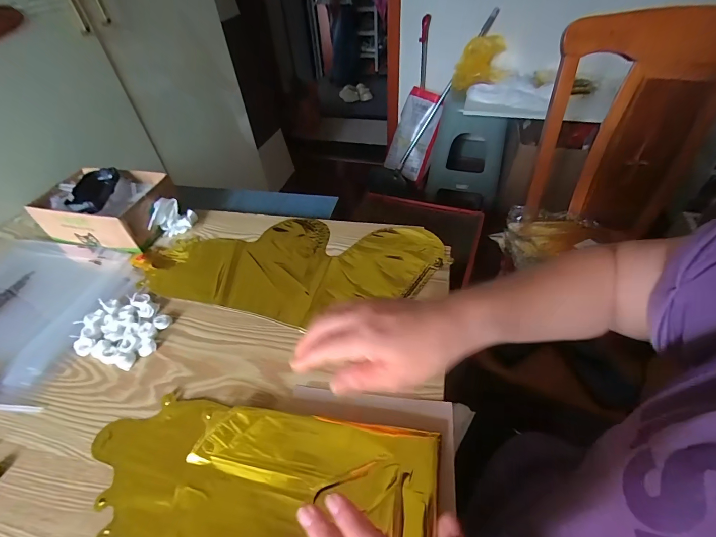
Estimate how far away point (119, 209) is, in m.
0.53
